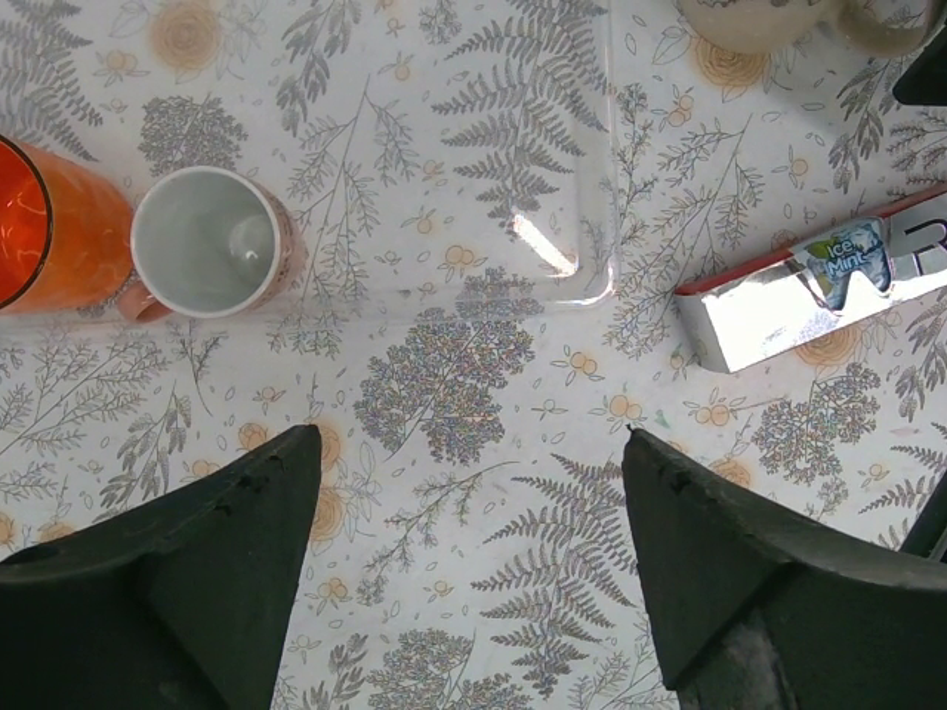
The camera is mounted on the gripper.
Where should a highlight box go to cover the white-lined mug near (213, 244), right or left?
left
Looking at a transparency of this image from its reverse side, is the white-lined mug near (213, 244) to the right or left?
right
